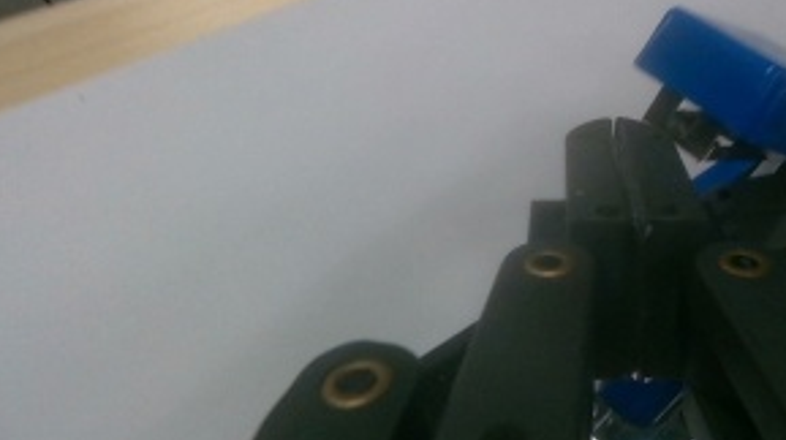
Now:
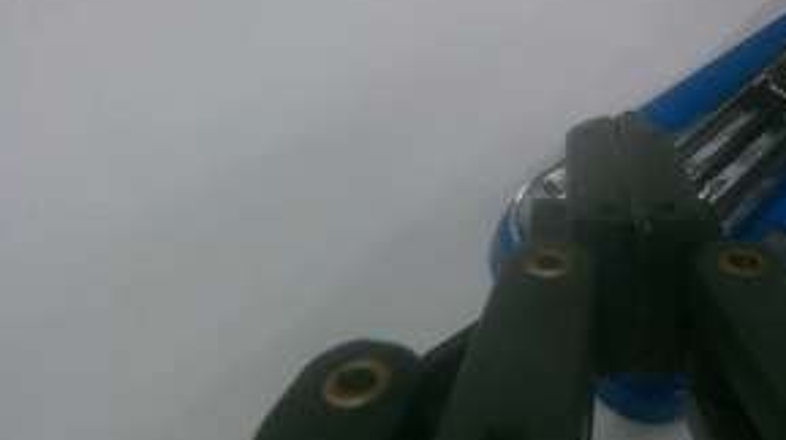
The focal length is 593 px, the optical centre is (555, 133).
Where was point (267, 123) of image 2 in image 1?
[302, 229]
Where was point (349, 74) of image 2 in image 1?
[372, 183]
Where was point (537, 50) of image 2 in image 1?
[535, 162]
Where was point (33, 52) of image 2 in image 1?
[100, 159]
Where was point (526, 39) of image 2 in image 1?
[525, 151]
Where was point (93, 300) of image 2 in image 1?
[155, 391]
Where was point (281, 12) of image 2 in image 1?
[313, 122]
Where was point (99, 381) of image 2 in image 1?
out of view
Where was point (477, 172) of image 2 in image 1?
[481, 277]
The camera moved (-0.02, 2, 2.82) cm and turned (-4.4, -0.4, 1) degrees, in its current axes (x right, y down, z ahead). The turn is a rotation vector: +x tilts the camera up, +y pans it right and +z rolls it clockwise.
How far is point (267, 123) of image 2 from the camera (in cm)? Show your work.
Same point in image 1: (302, 229)
Lens distortion: small
With the camera's turn undone = (302, 229) rotated by (4.4, 0.4, -1) degrees = (311, 187)
Disparity in y = 187 - 123 = 64 px
Pixels from centre = 187 - 133 = 54 px
Depth = (focal length · move down - pixels from centre · move ahead) / disparity = (593 · 2 - 54 · 2.82) / 64 = (1186 - 152.28) / 64 = 1033.72 / 64 = 16.2 cm
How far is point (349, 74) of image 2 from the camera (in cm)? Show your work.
Same point in image 1: (372, 183)
Lens distortion: small
With the camera's turn undone = (372, 183) rotated by (4.4, 0.4, -1) degrees = (378, 140)
Disparity in y = 140 - 74 = 66 px
Pixels from centre = 140 - 133 = 7 px
Depth = (focal length · move down - pixels from centre · move ahead) / disparity = (593 · 2 - 7 · 2.82) / 66 = (1186 - 19.74) / 66 = 1166.26 / 66 = 17.7 cm
